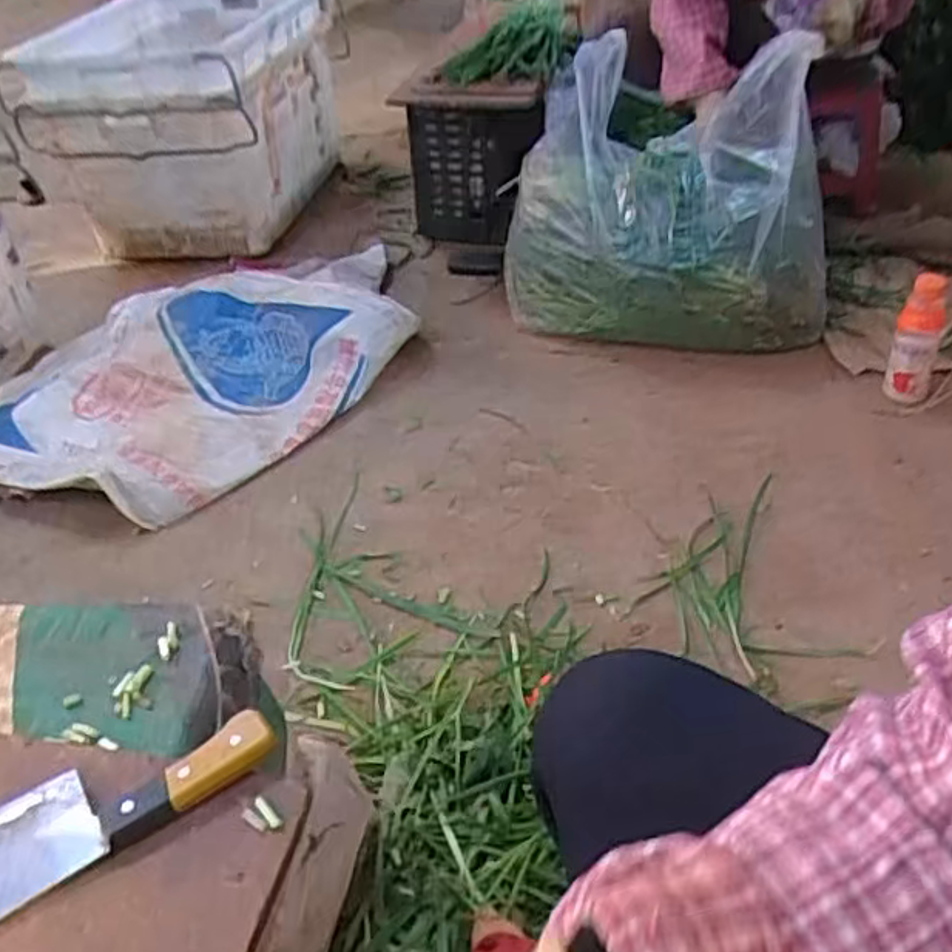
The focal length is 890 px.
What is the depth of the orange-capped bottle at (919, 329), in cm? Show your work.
Edge pixels: (933, 272), (902, 404)
Actual span ≈ 19.8 cm
Span in pixels = √((933 − 902)² + (404 − 272)²) = 136 px
Distance = focal length × actual span ÷ span in pixels = 890 × 19.8 ÷ 136 = 129.6 cm
